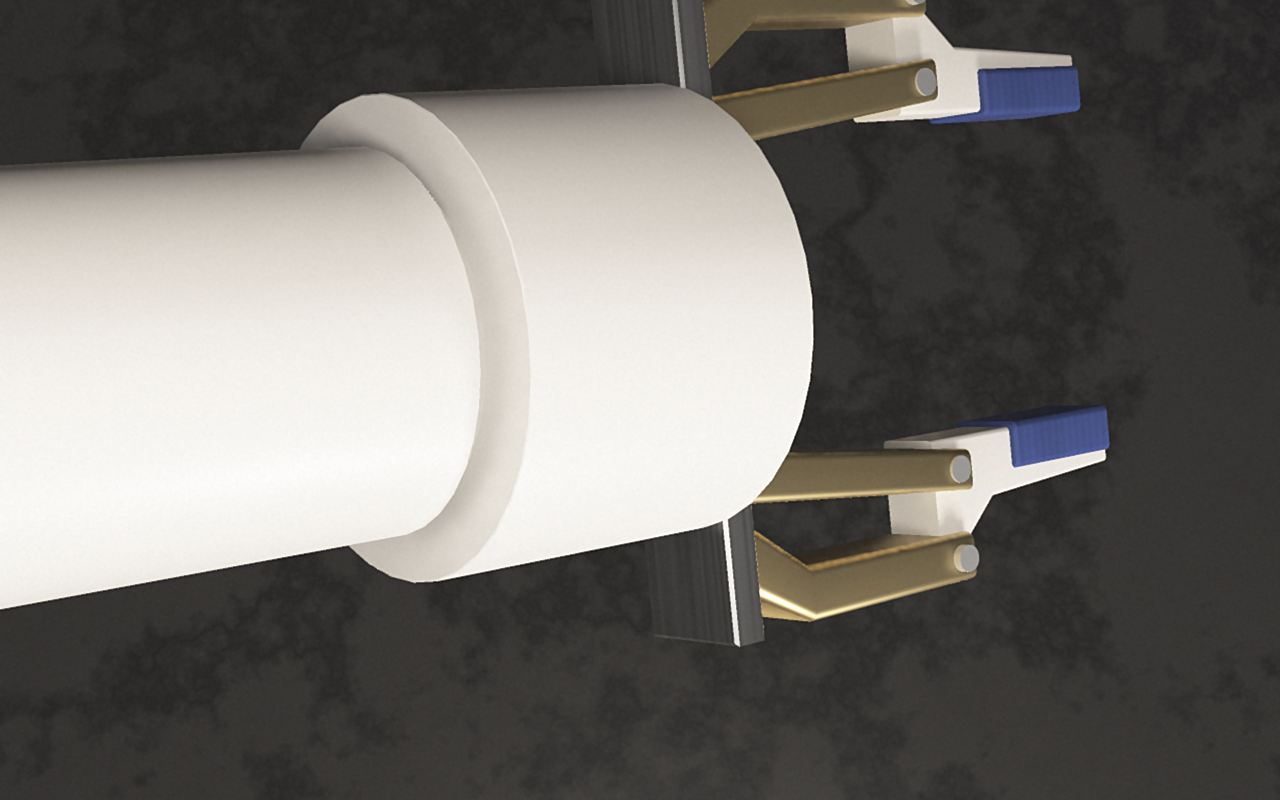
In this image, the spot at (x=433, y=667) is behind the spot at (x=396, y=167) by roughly 1096 mm.
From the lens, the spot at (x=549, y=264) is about 280 mm away.
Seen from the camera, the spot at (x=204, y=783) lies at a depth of 1367 mm.
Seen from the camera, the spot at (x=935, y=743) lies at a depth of 1371 mm.
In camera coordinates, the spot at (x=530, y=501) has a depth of 287 mm.
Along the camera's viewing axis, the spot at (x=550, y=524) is 294 mm out.
